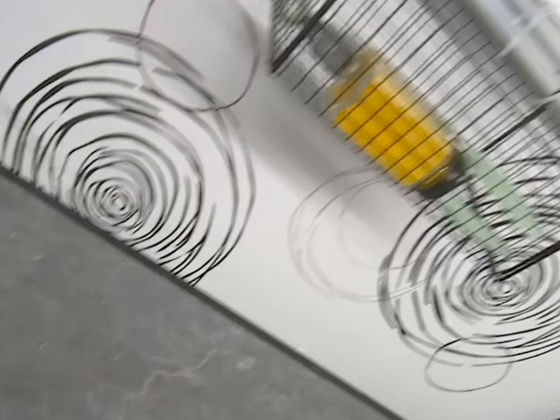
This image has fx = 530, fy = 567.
Behind the point at (311,136), at a greater camera distance, sits the point at (344,319), by 14.2 cm.
Behind the point at (367,12), at a greater camera distance, sits the point at (332,228), by 14.2 cm.
Behind the point at (105,416), at a greater camera distance, sits the point at (46,163), by 14.6 cm.
The image puts the point at (499,110) at a depth of 59.7 cm.
The point at (344,319) lies at a distance from the point at (105,416) of about 39.5 cm.
